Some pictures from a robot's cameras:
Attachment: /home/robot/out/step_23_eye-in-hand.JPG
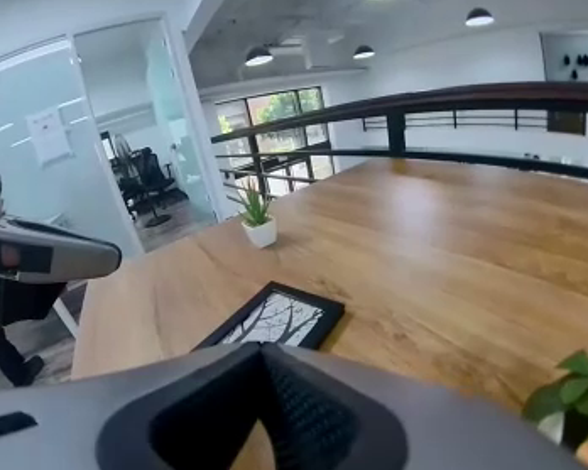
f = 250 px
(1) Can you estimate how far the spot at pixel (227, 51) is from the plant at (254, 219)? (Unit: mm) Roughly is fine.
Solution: ~5322 millimeters
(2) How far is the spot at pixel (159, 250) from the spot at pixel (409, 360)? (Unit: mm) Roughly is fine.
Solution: Around 531 millimeters.
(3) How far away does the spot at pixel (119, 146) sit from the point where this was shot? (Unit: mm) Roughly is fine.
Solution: Roughly 3366 millimeters from the viewpoint.
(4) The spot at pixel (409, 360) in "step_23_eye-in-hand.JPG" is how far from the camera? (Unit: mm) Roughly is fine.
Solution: Maybe 221 millimeters.
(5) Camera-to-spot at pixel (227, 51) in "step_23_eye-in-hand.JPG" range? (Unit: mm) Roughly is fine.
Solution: It's 4202 millimeters away.
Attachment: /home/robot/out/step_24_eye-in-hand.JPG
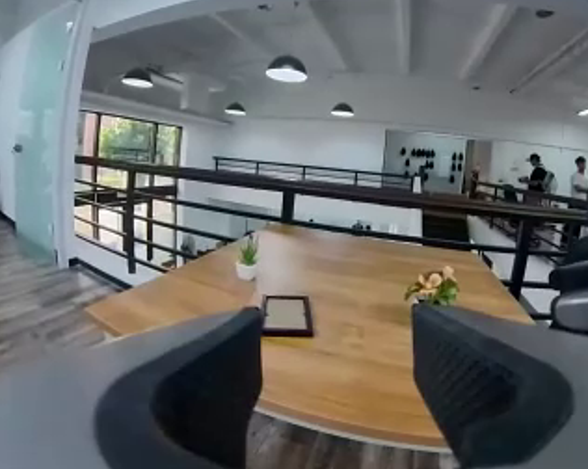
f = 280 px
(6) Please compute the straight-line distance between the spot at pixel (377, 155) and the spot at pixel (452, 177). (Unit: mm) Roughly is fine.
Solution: approx 1826 millimeters
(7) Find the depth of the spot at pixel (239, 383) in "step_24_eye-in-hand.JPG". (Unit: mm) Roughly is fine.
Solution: Approximately 93 millimeters.
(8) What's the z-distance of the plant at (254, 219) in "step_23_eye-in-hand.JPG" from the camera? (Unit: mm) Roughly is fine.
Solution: 454 millimeters.
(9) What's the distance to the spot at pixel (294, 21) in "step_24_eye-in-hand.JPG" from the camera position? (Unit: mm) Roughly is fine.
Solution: Close to 3640 millimeters.
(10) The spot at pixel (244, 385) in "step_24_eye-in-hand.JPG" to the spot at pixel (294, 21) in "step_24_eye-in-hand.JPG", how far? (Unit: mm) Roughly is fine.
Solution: Close to 4913 millimeters.
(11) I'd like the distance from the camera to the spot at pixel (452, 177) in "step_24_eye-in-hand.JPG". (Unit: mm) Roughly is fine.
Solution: It's about 5524 millimeters away.
